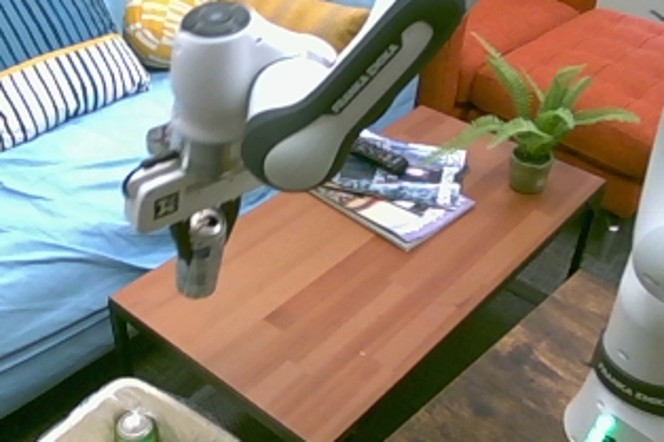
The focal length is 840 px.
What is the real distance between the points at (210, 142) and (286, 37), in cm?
13.9
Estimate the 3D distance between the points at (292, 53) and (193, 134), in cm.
13.9
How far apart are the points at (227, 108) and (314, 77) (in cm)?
9.9
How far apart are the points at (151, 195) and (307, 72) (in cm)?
22.6
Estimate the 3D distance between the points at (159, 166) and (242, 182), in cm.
12.1
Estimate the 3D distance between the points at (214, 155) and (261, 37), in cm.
14.7
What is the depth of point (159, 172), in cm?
92.6
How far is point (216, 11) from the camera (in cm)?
84.5
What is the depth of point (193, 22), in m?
0.838
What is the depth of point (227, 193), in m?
1.004
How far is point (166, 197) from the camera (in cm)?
94.7
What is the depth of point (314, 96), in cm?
76.5
